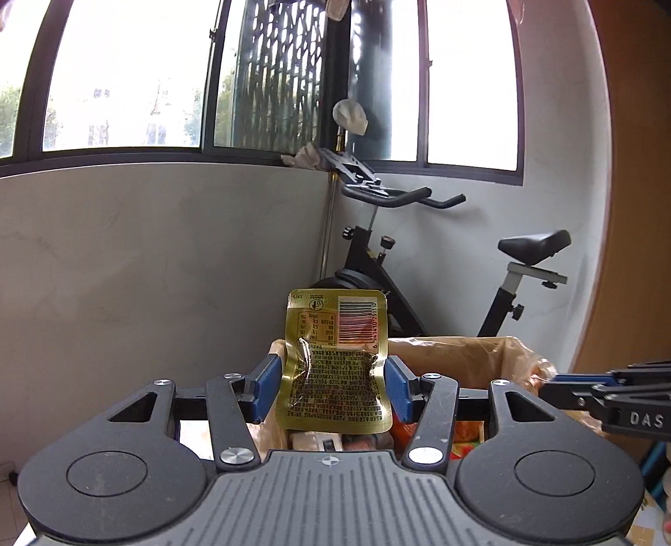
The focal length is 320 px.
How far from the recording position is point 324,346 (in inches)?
5.62

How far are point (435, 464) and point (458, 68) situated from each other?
163.8 cm

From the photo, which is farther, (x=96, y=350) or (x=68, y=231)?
(x=96, y=350)

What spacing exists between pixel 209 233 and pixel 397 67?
1.282m

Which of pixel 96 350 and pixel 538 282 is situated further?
pixel 538 282

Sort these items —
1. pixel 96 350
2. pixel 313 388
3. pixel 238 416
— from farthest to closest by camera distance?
pixel 96 350 → pixel 313 388 → pixel 238 416

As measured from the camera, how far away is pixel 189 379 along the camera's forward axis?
111.4 cm

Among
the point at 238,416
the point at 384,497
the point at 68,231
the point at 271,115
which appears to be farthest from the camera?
the point at 271,115

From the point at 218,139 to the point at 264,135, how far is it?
28.8 centimetres

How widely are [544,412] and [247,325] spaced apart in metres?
1.328

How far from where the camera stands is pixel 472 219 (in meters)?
1.181

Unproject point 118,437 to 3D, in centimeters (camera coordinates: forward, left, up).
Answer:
(5.5, 5.2, -3.9)

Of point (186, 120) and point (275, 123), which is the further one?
point (275, 123)

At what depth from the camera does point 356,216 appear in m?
1.508

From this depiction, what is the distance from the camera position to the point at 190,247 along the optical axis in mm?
1038

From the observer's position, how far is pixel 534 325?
40.86 inches

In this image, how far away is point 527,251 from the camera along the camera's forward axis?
0.810m

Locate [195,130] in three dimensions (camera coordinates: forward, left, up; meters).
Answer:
(1.106, 0.568, 0.584)

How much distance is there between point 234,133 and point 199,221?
514 mm

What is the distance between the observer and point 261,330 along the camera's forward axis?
4.521 feet

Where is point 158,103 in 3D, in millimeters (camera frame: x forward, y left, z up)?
(953, 676, 656)

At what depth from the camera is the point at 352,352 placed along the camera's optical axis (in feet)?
0.461

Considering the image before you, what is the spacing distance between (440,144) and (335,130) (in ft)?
1.859
